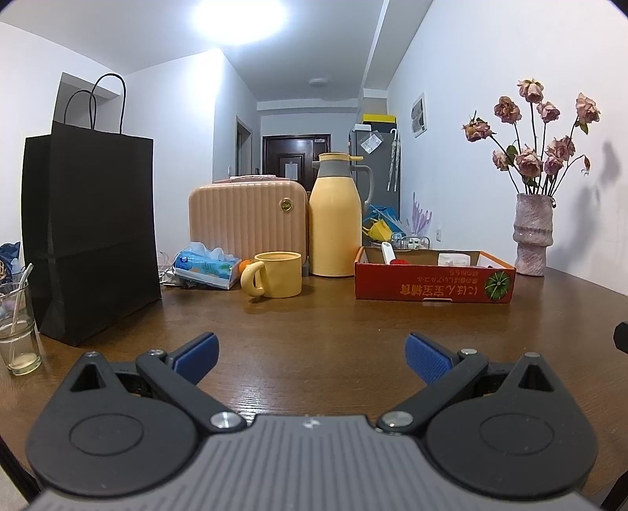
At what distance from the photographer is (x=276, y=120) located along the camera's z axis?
4.791m

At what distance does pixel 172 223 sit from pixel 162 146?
878 mm

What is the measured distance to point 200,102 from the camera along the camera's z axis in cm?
267.1

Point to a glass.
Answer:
[16,326]

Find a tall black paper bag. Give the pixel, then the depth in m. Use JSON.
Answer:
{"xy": [88, 232], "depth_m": 0.361}

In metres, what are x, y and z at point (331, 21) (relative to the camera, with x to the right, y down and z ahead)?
(0.183, -2.370, 2.174)

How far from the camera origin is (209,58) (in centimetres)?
257.3

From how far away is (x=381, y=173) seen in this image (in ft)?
10.600

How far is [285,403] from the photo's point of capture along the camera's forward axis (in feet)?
0.853

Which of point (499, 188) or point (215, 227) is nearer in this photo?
point (215, 227)

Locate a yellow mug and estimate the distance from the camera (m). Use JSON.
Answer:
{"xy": [277, 274], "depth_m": 0.573}

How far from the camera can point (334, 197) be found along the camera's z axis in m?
0.718

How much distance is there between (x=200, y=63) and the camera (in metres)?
2.584

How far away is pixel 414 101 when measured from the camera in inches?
94.93

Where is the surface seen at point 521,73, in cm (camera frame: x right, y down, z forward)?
(91.0, -82.1, 83.0)

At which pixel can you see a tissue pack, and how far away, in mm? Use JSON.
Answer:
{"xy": [206, 267], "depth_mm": 619}

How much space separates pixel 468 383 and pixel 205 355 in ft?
0.350

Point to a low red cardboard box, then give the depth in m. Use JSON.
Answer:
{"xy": [434, 279], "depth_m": 0.527}

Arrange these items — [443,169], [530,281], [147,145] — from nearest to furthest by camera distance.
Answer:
[147,145]
[530,281]
[443,169]

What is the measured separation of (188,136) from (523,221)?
3.079 m

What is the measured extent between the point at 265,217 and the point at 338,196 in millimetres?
190

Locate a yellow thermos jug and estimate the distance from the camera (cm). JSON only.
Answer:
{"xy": [334, 220], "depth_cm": 72.4}

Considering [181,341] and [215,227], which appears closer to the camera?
[181,341]
